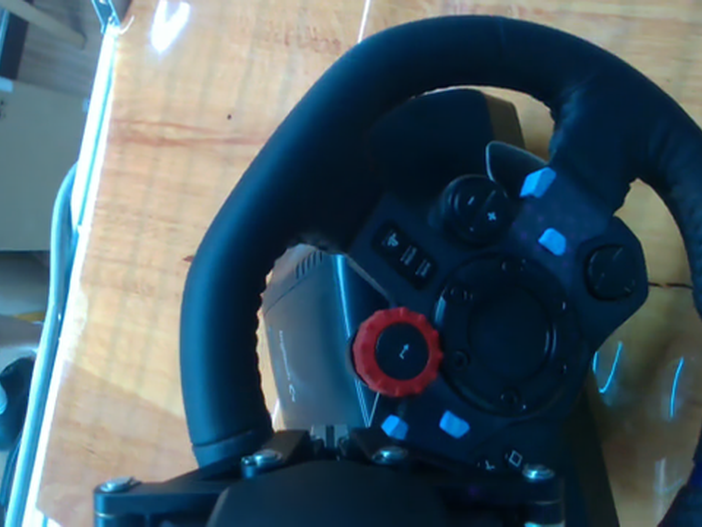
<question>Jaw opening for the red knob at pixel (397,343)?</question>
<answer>0.035 m</answer>
